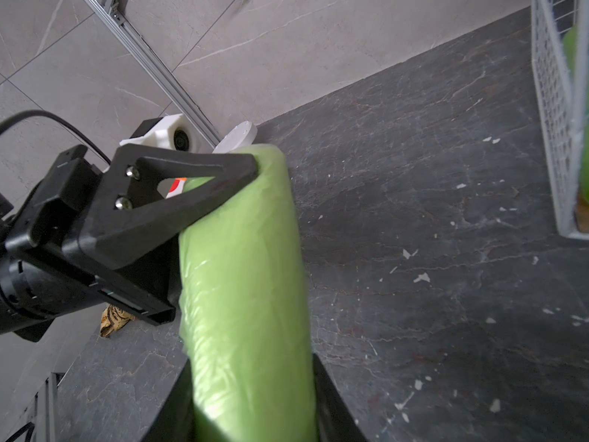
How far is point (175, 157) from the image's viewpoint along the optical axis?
0.117 m

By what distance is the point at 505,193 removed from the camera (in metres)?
0.221

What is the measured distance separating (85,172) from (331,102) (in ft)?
1.480

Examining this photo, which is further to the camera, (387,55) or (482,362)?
(387,55)

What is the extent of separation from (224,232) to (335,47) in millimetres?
495

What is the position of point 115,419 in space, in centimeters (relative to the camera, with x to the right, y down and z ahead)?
(-24.2, 25.1, 30.6)

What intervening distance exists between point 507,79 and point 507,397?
0.277 meters

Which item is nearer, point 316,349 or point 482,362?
point 482,362

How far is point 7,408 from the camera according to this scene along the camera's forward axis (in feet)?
1.455

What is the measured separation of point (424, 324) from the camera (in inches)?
7.68

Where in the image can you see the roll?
[247,287]

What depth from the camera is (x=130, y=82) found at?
2.060ft

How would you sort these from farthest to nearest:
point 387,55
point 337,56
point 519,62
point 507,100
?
point 337,56, point 387,55, point 519,62, point 507,100

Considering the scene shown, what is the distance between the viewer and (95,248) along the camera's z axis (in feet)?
0.289

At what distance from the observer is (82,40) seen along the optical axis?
21.42 inches

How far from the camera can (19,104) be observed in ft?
1.513

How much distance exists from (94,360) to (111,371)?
0.099m

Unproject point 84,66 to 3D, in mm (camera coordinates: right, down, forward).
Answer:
(-519, -355, 547)
